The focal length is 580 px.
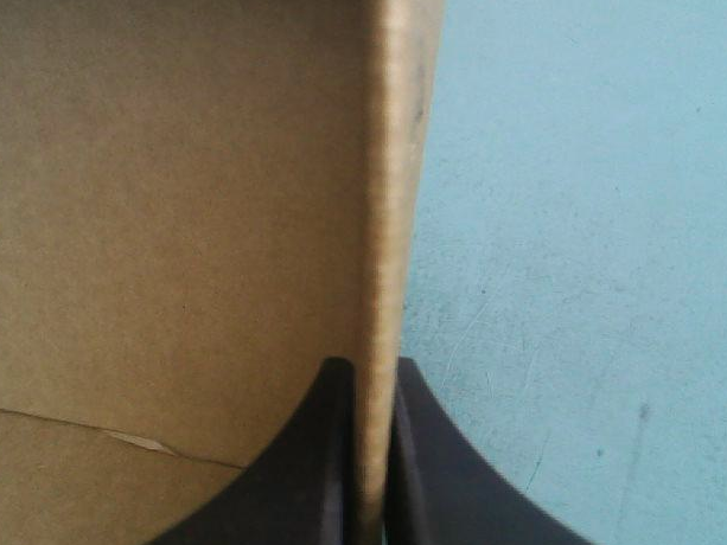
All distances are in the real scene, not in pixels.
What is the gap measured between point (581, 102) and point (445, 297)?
17.1 cm

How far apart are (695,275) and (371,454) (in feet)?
1.17

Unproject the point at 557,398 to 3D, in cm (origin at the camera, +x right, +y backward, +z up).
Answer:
(11.8, -36.3, -7.7)

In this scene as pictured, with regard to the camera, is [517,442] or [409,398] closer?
[409,398]

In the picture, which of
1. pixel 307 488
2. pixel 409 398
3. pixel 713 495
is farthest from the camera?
pixel 713 495

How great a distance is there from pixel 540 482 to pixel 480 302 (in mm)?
110

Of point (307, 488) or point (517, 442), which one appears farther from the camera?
point (517, 442)

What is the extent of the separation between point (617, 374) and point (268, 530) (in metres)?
0.35

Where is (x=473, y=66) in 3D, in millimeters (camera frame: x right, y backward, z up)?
(78, -413, 146)

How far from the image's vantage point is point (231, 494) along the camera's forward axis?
0.239 feet

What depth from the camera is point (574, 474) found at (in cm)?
35.4

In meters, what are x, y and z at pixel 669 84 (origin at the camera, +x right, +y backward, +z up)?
(0.215, -0.411, 0.132)

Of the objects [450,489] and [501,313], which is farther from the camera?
[501,313]

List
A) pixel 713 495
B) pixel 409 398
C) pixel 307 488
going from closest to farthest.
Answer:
pixel 307 488
pixel 409 398
pixel 713 495

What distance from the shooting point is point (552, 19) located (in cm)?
42.2

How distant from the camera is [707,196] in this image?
393 millimetres

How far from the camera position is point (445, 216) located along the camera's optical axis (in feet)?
1.27

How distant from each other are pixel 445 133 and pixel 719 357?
0.22 meters

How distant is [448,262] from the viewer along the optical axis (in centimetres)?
38.1

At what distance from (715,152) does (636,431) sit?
19.7cm

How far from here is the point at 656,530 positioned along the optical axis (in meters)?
0.35

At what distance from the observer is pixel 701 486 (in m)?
0.35

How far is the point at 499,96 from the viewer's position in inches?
16.06
